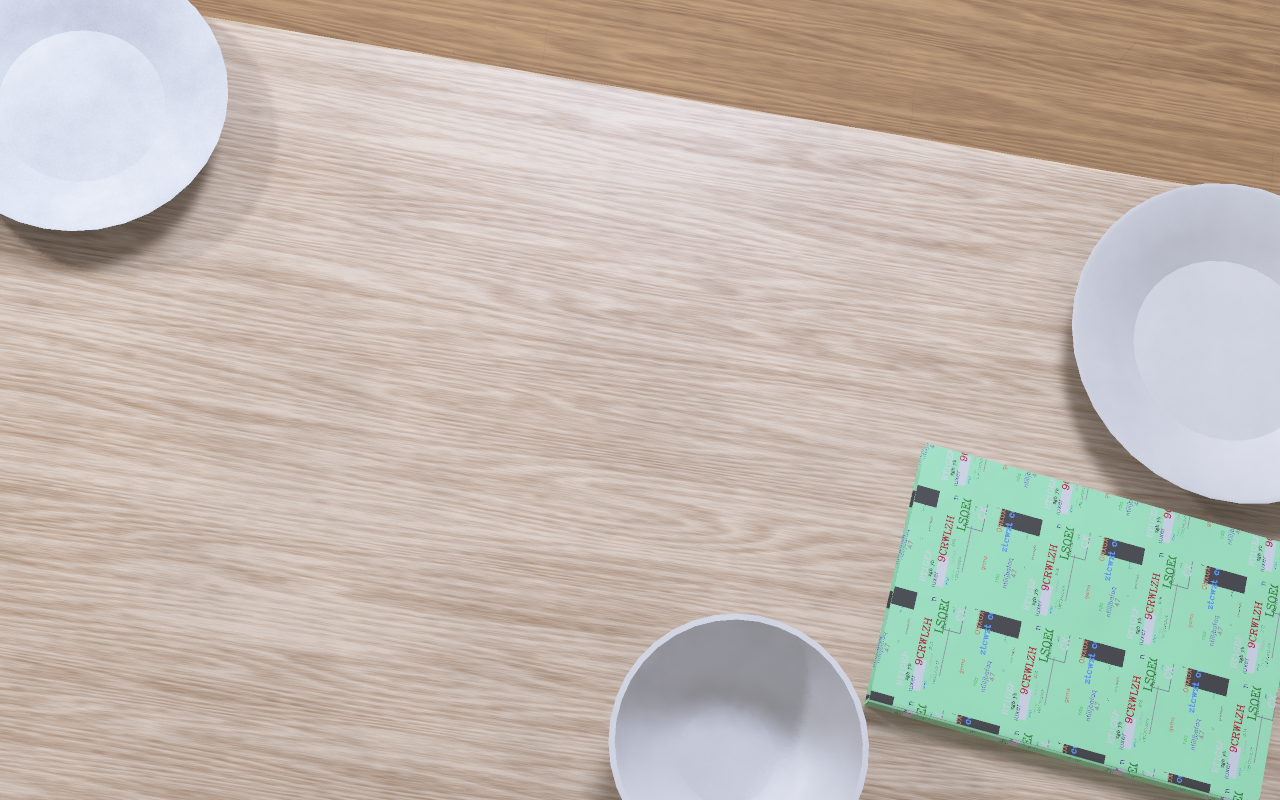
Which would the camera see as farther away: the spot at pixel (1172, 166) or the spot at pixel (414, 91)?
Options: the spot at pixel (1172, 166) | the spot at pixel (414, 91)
the spot at pixel (1172, 166)
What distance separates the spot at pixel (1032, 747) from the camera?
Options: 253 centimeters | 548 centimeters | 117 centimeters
117 centimeters
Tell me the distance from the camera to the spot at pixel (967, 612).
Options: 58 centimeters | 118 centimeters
118 centimeters
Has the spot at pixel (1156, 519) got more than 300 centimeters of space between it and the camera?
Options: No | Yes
No
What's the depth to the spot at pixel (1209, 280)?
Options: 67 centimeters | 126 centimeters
126 centimeters
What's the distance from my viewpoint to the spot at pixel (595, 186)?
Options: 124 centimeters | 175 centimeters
124 centimeters
